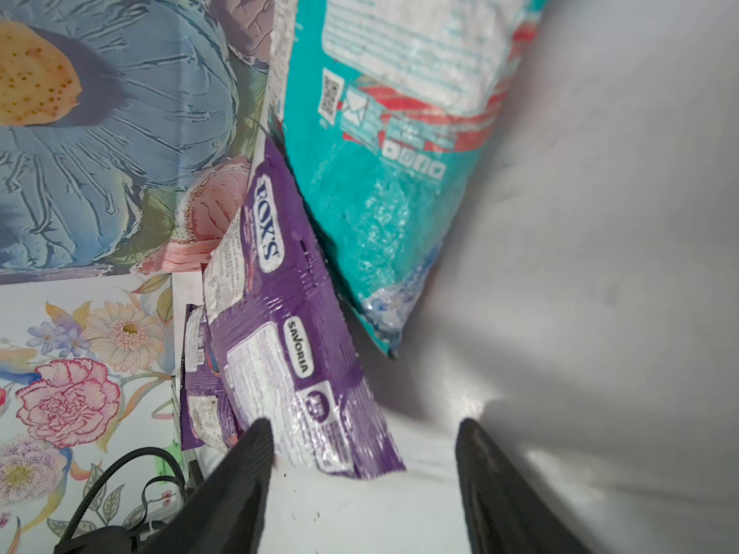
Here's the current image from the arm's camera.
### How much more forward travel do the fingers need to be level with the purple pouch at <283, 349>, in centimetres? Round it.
Along where the gripper points, the separation between its tips and the purple pouch at <283, 349> is 4 centimetres.

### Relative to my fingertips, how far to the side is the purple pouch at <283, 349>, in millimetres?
The TCP must translate sideways to align with the purple pouch at <283, 349>, by 31 millimetres to the left.

